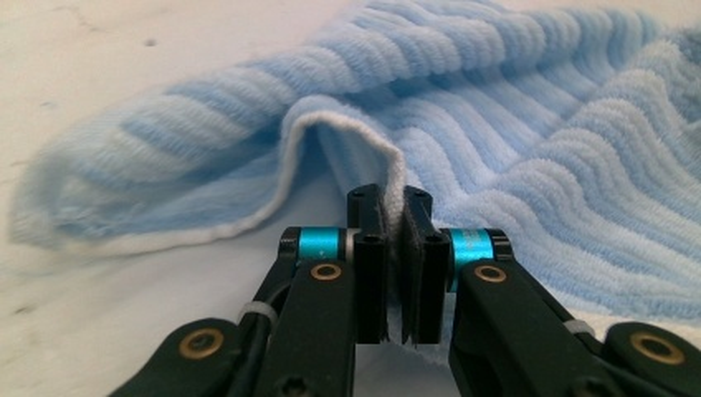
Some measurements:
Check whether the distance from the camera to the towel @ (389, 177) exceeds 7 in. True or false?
False.
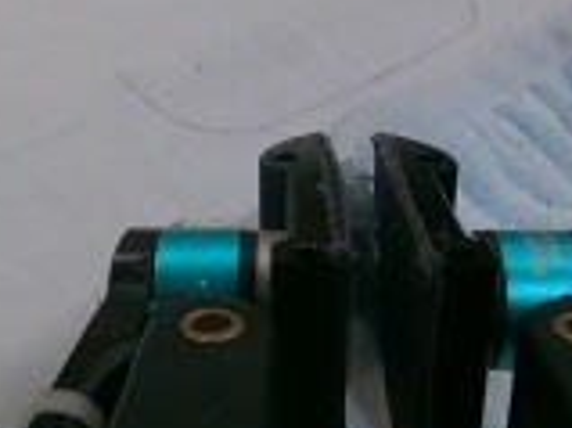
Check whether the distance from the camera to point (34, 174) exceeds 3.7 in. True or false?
True.
